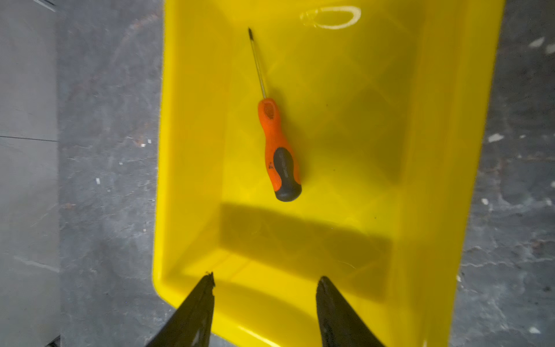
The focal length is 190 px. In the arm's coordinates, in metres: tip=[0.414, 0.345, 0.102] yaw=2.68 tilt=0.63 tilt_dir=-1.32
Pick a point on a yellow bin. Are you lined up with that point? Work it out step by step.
Yellow bin: at (195, 150)
Going straight down, the gripper lands at: (308, 232)
Offset right in the picture ≈ -0.087 m
Offset up in the picture ≈ 0.067 m
Picture right, in the arm's axes = (cos(yaw), sin(yaw)) = (cos(2.68), sin(2.68)) = (-0.895, 0.445)
Picture up, in the arm's axes = (-sin(yaw), cos(yaw)) = (-0.445, -0.895)
Move = offset right * picture right + offset up * picture up = -0.087 * (-0.895, 0.445) + 0.067 * (-0.445, -0.895) = (0.048, -0.099) m
New position = tip + move = (0.414, 0.345) + (0.048, -0.099) = (0.462, 0.246) m
Length of the move = sqrt(0.048^2 + (-0.099)^2) = 0.110 m
Lined up (within 0.02 m)? 0.110 >= 0.02, so no
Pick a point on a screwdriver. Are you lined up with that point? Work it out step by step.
Screwdriver: at (277, 150)
Going straight down, the gripper lands at: (308, 232)
Offset right in the picture ≈ -0.018 m
Offset up in the picture ≈ 0.066 m
Picture right, in the arm's axes = (cos(yaw), sin(yaw)) = (cos(2.68), sin(2.68)) = (-0.895, 0.445)
Picture up, in the arm's axes = (-sin(yaw), cos(yaw)) = (-0.445, -0.895)
Move = offset right * picture right + offset up * picture up = -0.018 * (-0.895, 0.445) + 0.066 * (-0.445, -0.895) = (-0.013, -0.067) m
New position = tip + move = (0.414, 0.345) + (-0.013, -0.067) = (0.401, 0.278) m
Length of the move = sqrt((-0.013)^2 + (-0.067)^2) = 0.068 m
Lined up (within 0.02 m)? 0.068 >= 0.02, so no
